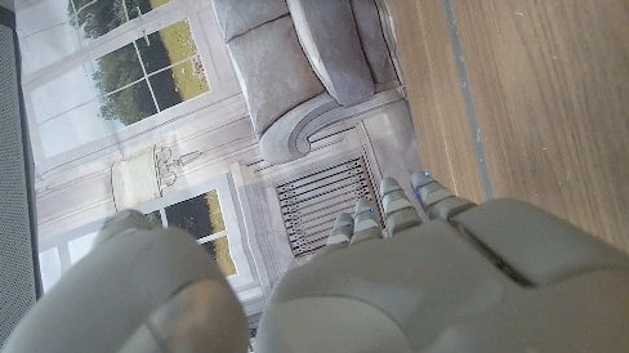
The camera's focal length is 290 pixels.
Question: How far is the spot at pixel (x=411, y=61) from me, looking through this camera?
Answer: 475 millimetres

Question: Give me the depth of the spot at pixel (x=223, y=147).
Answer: 607 millimetres

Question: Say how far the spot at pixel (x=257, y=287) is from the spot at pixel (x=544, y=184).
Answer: 509 millimetres

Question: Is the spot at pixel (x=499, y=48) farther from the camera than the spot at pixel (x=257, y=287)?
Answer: no

